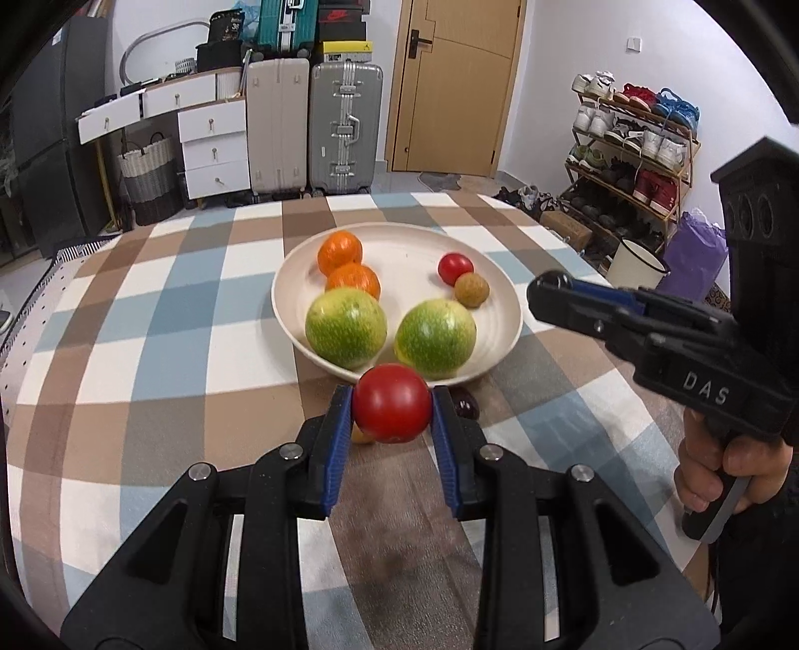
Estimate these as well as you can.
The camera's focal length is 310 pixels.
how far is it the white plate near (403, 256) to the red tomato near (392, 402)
I'd say 22.0cm.
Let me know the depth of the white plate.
30.6cm.
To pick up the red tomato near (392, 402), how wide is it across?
Around 2.9cm, I'd say.
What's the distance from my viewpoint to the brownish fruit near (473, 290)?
Close to 24.2cm.
